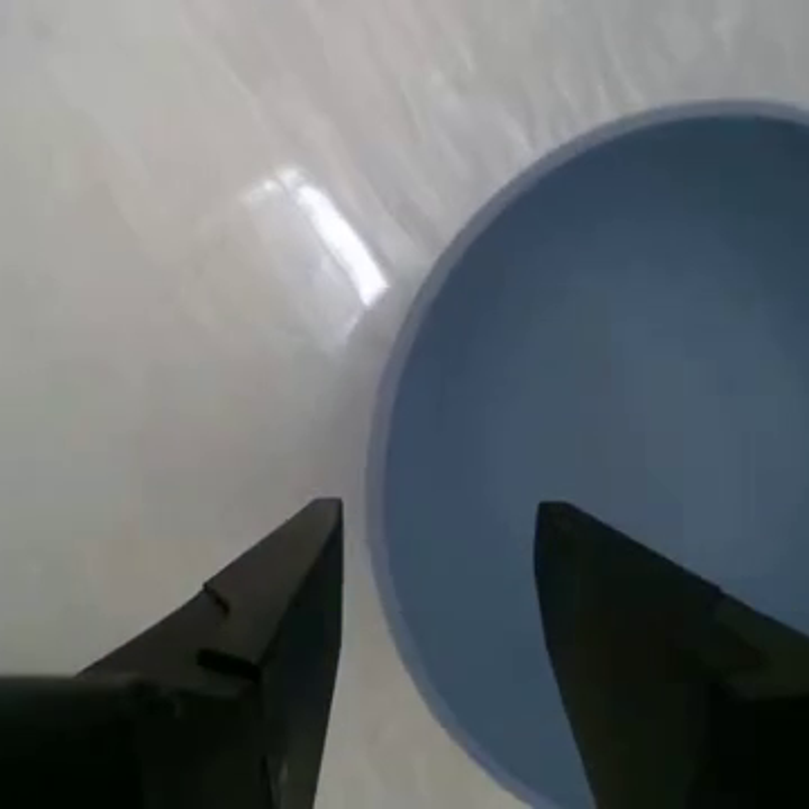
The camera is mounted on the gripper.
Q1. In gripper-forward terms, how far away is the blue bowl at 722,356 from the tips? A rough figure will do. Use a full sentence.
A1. The fingertips would draw level with the blue bowl at 722,356 after a forward move of 4 in.

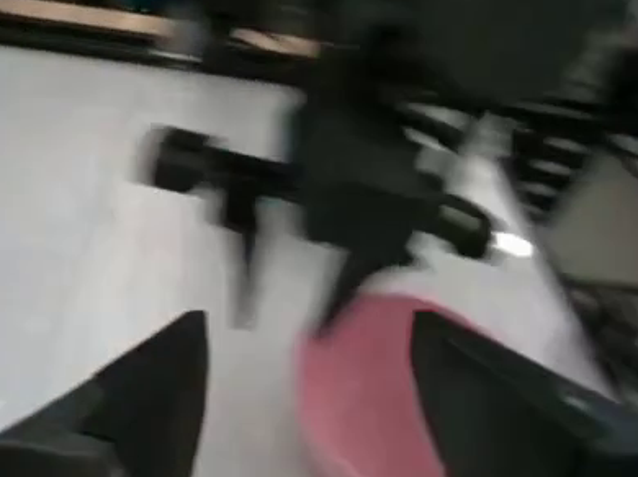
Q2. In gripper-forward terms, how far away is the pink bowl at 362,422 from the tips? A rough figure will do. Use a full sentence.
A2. The fingertips would draw level with the pink bowl at 362,422 after a forward move of 8 in.

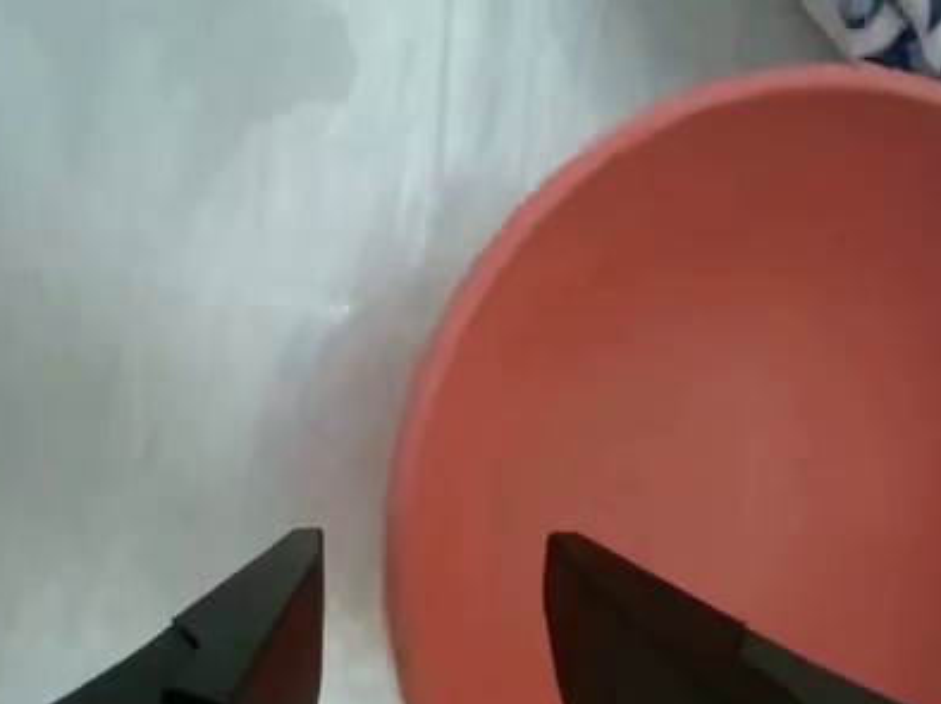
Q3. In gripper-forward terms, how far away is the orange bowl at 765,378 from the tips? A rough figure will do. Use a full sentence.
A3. The fingertips would draw level with the orange bowl at 765,378 after a forward move of 4 in.

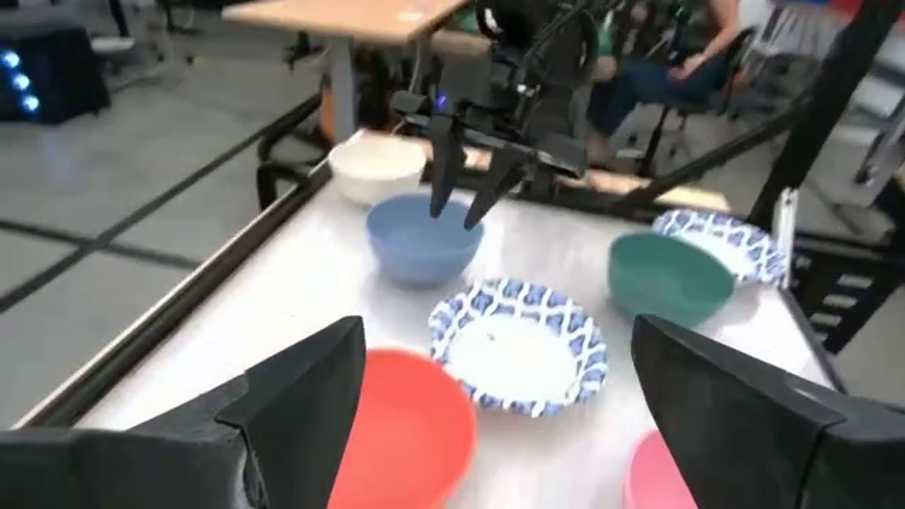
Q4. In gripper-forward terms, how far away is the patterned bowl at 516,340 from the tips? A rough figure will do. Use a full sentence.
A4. The fingertips would draw level with the patterned bowl at 516,340 after a forward move of 15 in.

